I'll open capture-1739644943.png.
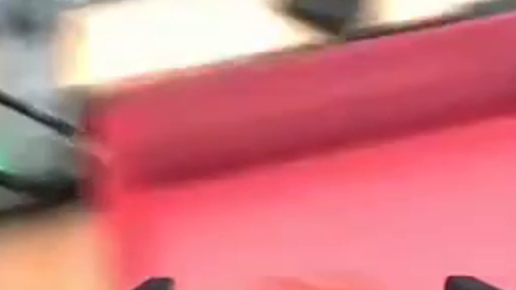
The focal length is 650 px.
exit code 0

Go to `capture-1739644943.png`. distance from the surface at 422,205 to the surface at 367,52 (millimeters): 81
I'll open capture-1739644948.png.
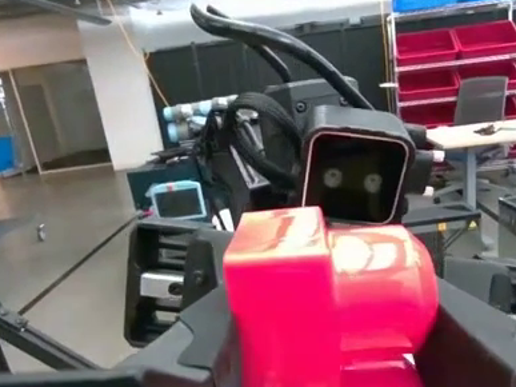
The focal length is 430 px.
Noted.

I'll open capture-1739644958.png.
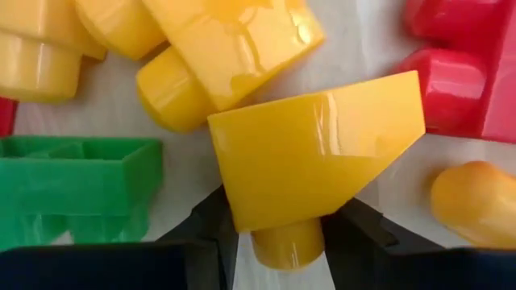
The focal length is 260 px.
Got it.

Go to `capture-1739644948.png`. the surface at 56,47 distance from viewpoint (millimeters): 5378
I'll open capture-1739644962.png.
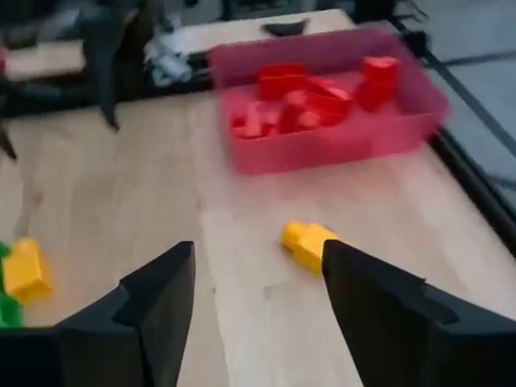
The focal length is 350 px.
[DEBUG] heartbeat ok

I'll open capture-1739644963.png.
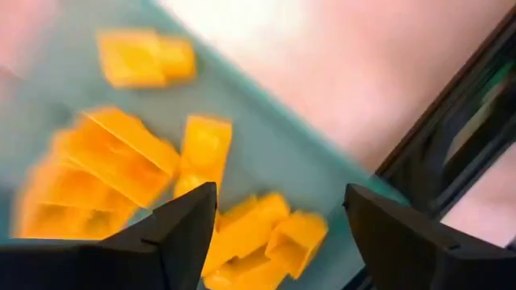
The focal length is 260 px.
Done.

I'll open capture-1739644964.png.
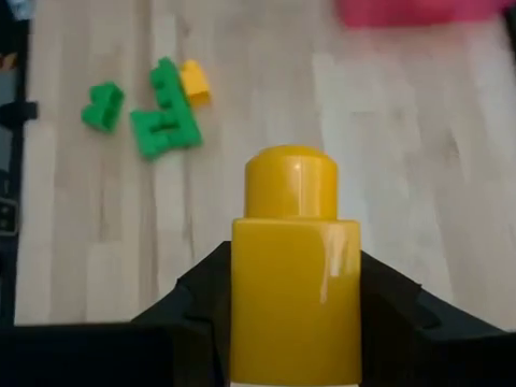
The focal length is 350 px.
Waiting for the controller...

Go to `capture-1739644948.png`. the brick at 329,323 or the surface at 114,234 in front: brick at 329,323
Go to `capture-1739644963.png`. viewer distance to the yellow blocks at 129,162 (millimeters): 179
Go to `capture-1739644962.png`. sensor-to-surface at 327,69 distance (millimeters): 527
